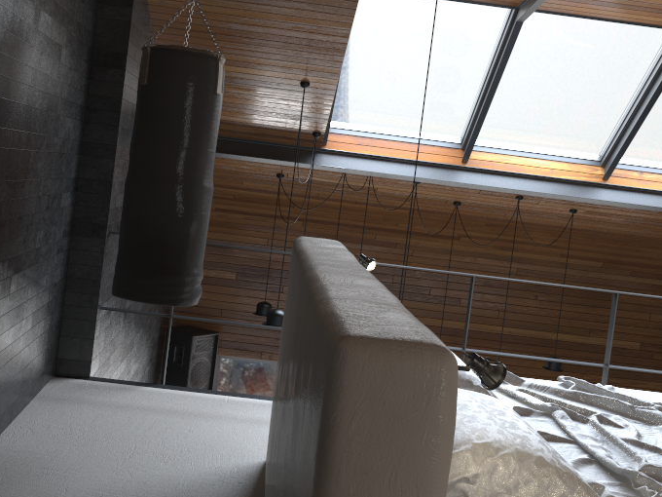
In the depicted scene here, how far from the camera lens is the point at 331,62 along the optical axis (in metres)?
6.23

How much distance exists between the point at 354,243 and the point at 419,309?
110 cm

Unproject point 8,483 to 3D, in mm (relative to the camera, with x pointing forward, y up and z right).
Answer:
(3547, -960, -1320)

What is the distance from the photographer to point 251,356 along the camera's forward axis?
10.1m

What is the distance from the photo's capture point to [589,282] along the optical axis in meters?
10.3

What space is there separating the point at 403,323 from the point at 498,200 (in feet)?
22.8

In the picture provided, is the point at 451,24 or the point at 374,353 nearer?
the point at 374,353

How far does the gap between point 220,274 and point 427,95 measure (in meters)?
3.64

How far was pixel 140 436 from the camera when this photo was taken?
4365 millimetres

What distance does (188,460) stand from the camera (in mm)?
4109

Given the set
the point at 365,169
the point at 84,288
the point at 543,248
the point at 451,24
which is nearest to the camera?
the point at 84,288

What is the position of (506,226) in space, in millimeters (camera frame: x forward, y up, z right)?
(8490, 217, 1712)

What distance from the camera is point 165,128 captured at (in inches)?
163

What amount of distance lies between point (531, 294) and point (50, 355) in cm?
655

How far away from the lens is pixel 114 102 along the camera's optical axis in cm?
517

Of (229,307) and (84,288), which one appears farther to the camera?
(229,307)

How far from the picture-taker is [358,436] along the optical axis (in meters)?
1.62

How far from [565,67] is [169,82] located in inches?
163

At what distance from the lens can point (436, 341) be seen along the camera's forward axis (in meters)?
1.68

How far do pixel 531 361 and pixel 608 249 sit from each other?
161 cm

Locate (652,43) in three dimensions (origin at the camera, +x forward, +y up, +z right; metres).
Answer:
(6.92, 1.64, 2.57)

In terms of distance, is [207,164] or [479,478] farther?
[207,164]

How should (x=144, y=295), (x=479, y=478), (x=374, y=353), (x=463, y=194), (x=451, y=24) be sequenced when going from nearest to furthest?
(x=374, y=353) < (x=479, y=478) < (x=144, y=295) < (x=451, y=24) < (x=463, y=194)
